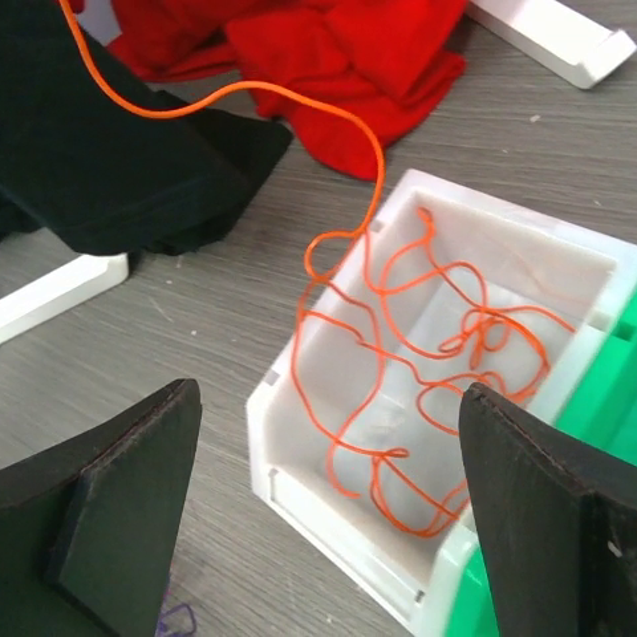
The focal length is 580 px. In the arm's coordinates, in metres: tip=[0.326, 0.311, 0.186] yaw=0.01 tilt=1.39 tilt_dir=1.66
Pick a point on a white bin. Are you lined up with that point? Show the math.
White bin: pixel (556, 266)
Going straight down, the gripper lands at: (470, 510)
Offset right in the picture ≈ 0.063 m
Offset up in the picture ≈ 0.087 m
Picture right, in the arm's axes = (cos(yaw), sin(yaw)) = (cos(0.01), sin(0.01)) = (1.000, 0.010)
Picture up, in the arm's axes = (-sin(yaw), cos(yaw)) = (-0.010, 1.000)
Move = offset right * picture right + offset up * picture up = 0.063 * (1.000, 0.010) + 0.087 * (-0.010, 1.000) = (0.062, 0.088) m
Goal = tip + move = (0.326, 0.311) + (0.062, 0.088) = (0.388, 0.399) m
Length of the move = sqrt(0.062^2 + 0.088^2) = 0.108 m
Lined up (within 0.02 m)? 0.108 >= 0.02, so no
